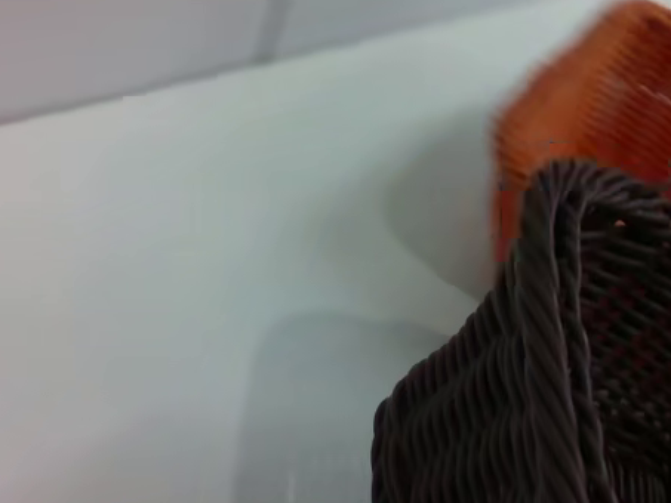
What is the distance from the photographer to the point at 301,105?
487mm

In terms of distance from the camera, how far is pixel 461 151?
49.4 centimetres

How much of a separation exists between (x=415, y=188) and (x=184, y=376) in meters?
0.168

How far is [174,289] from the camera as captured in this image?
384 mm

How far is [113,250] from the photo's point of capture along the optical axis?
0.390 metres

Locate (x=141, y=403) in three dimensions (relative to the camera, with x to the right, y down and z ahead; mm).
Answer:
(-74, 58, 346)

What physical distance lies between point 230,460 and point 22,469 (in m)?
0.072

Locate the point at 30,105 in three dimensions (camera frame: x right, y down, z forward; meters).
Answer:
(-0.142, -0.068, 0.428)

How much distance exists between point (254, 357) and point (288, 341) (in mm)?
17

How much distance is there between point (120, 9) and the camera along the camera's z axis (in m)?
0.418

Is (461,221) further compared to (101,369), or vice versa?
(461,221)

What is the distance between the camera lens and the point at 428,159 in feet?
1.582

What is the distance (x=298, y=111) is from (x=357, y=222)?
0.081 meters

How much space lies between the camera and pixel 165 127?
0.448 m

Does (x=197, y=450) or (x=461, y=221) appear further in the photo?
(x=461, y=221)

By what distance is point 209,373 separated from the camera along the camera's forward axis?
361 mm

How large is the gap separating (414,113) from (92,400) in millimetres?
251

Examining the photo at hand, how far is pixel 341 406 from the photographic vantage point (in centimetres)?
36.5

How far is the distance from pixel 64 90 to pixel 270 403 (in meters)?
0.187

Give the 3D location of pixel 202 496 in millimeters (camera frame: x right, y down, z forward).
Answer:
(-48, 89, 327)

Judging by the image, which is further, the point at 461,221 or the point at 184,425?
the point at 461,221
